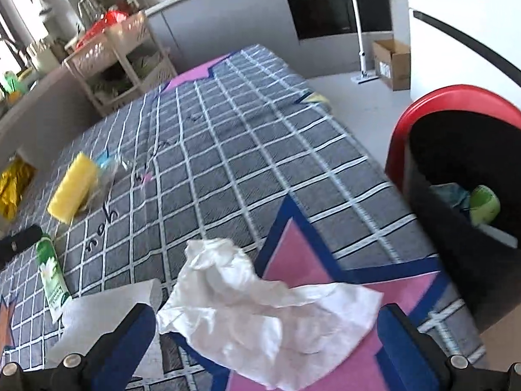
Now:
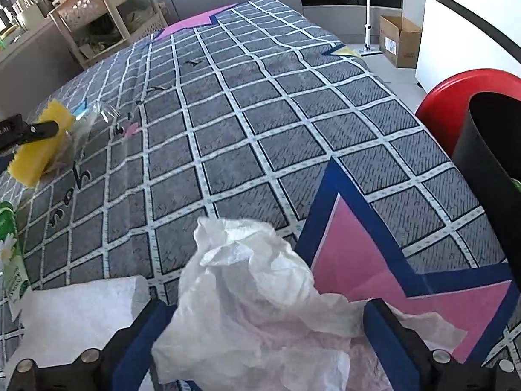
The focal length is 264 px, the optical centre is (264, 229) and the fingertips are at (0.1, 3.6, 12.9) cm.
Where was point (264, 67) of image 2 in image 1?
[246, 121]
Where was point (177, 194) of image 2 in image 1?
[181, 225]
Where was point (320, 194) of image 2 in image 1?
[277, 220]
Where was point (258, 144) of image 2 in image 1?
[237, 187]
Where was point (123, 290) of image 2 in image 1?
[143, 289]
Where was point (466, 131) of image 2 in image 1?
[407, 151]
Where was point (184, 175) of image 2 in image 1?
[186, 212]
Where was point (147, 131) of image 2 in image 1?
[159, 179]
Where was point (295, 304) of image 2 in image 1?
[244, 287]
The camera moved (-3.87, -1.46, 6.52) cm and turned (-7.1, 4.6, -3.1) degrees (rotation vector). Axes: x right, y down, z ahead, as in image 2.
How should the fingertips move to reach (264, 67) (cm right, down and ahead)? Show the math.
Same point in image 1: (246, 121)
Lens distortion: noticeable, but triangulation still works here
Without the rotation = (246, 121) rotated by (7.1, -4.6, 3.1) degrees = (230, 78)
Shift in x = 230 - 264 = -34 px
Pixels from centre = 230 - 264 = -34 px
Depth = (focal length × move right - pixels from centre × move ahead) / shift = (264 × (-3.87) - (-34) × 6.52) / (-34) = (-1021.68 - (-221.68)) / (-34) = -800 / (-34) = 23.5 cm
Right of the camera ≈ 0.0 cm
Down from the camera ≈ -16.8 cm
Offset = (right, down, depth) - fingertips = (0.0, -16.8, 23.5) - (0.1, 3.6, 12.9) = (-0.1, -20.4, 10.6) cm
Between the fingers? no
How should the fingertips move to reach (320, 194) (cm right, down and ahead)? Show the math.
Same point in image 1: (277, 220)
Lens distortion: small
Without the rotation = (277, 220) rotated by (7.1, -4.6, 3.1) degrees = (257, 187)
Shift in x = 257 - 320 = -63 px
Pixels from centre = 257 - 264 = -7 px
Depth = (focal length × move right - pixels from centre × move ahead) / shift = (264 × (-3.87) - (-7) × 6.52) / (-63) = (-1021.68 - (-45.64)) / (-63) = -976.04 / (-63) = 15.5 cm
Right of the camera = (x - centre x) × depth / focal length = (320 - 264) × 15.5 / 264 = 3.3 cm
Down from the camera = (y - centre y) × depth / focal length = (194 - 229) × 15.5 / 264 = -2.1 cm
Offset = (right, down, depth) - fingertips = (3.3, -2.1, 15.5) - (0.1, 3.6, 12.9) = (3.2, -5.7, 2.6) cm
Between the fingers? no
